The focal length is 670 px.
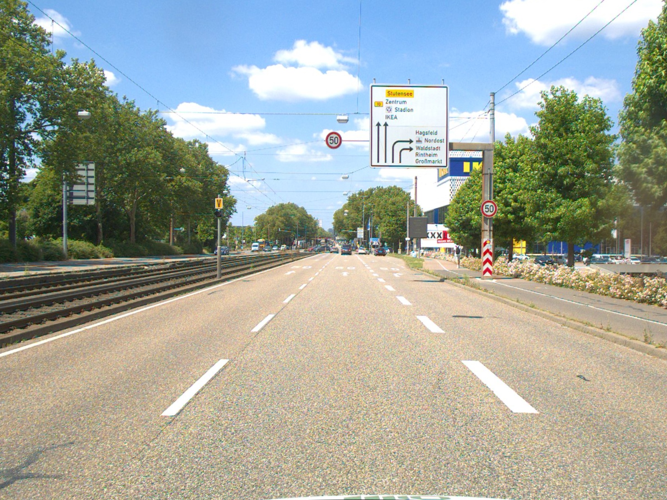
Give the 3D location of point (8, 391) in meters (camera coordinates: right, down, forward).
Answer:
(-3.48, 1.44, 7.38)

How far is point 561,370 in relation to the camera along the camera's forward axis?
28.5 ft

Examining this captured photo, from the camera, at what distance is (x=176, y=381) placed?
780 centimetres

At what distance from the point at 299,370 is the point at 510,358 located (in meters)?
3.15

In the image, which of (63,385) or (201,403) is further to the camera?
(63,385)

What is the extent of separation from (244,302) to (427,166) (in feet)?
45.8

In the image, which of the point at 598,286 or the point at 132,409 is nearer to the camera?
the point at 132,409

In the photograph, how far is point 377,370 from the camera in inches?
340

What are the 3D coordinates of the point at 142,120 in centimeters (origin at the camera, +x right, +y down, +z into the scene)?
(-1973, -1274, 7040)

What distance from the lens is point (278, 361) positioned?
30.4 feet

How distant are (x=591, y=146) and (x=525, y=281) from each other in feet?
19.7

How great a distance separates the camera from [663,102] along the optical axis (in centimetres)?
1664

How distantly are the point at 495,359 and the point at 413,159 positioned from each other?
821 inches

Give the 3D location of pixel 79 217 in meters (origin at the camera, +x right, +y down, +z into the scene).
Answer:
(-24.80, -3.07, 67.00)

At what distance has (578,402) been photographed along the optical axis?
707 centimetres

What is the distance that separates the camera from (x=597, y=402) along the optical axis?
6863 millimetres

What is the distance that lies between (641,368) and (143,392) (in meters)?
6.43

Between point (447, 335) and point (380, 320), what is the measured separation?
2543 millimetres

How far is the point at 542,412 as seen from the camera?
6.47 meters

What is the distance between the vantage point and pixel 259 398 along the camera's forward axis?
706 cm

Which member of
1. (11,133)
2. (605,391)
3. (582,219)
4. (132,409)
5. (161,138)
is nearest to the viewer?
(132,409)

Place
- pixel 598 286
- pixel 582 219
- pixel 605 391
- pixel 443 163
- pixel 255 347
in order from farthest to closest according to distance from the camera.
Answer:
pixel 443 163 > pixel 582 219 > pixel 598 286 > pixel 255 347 > pixel 605 391

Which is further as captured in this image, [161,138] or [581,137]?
[161,138]
